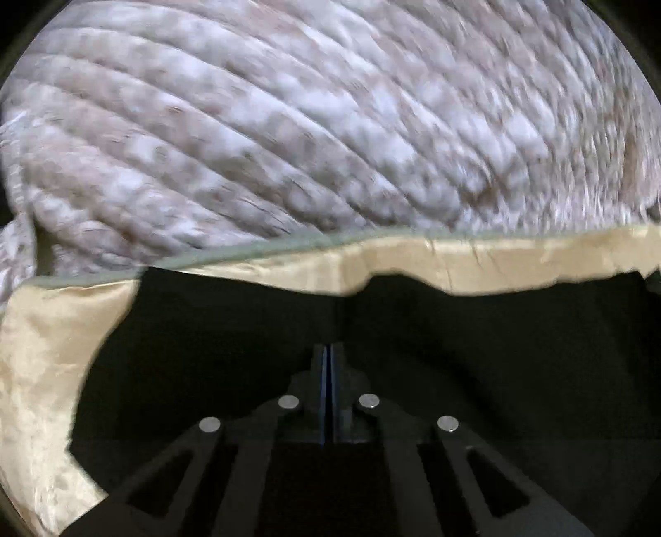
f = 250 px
> Please tell me the depth of pixel 347,210 as seen from the camera. In cm, please. Reply in plain English.
Maybe 18.6 cm.
> Pixel 505,371 vs pixel 243,287: is the first one nearer the camera? (yes/no)
Yes.
> What's the distance from my viewpoint to pixel 149,360, in cm? Reply in plain English.
Its depth is about 11.7 cm.
> Please tell me the depth of pixel 275,135 as seen from the camera. In cm, please. Reply in plain English.
Roughly 14.8 cm from the viewpoint.
